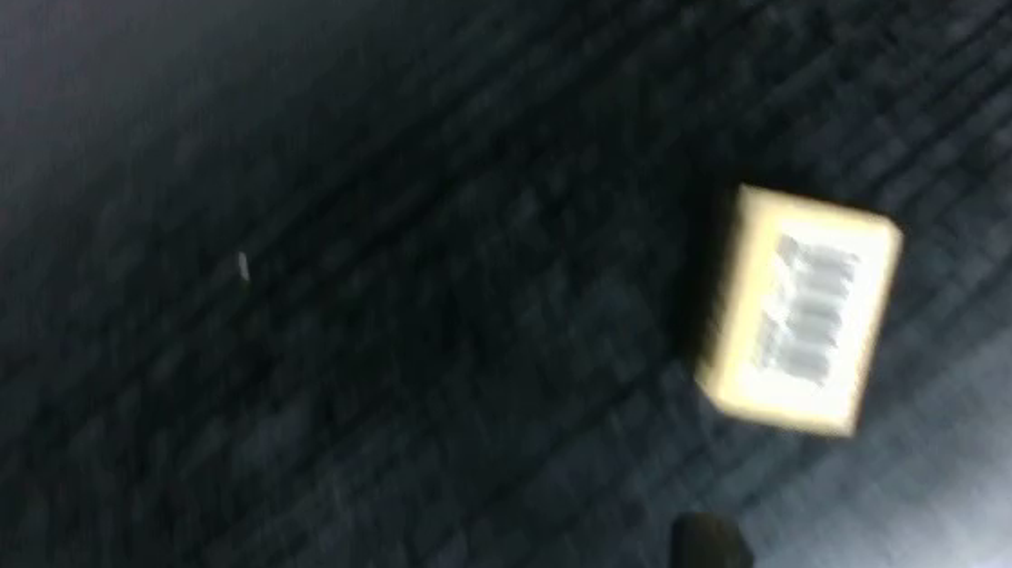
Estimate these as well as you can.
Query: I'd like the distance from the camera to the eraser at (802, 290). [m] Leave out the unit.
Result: 0.170
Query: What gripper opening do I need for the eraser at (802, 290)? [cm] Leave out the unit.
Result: 2.6
